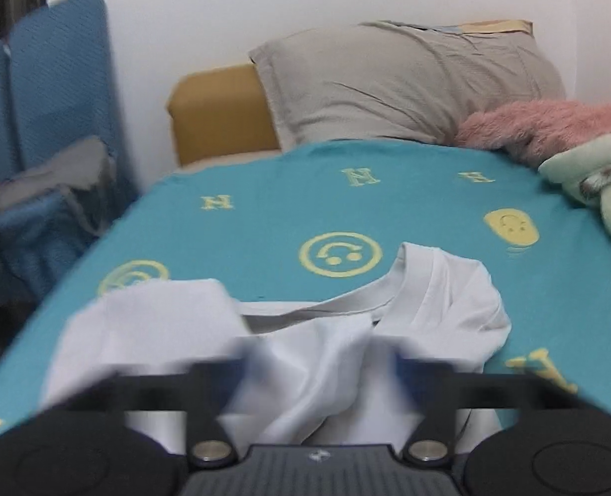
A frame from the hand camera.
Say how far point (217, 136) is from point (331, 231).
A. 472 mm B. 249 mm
A. 472 mm
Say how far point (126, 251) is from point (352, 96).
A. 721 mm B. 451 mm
B. 451 mm
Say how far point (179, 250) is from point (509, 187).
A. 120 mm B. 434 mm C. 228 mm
B. 434 mm
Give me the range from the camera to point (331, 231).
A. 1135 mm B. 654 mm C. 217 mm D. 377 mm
D. 377 mm
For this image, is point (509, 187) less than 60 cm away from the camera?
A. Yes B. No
A. Yes
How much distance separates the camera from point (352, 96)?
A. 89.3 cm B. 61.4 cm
B. 61.4 cm
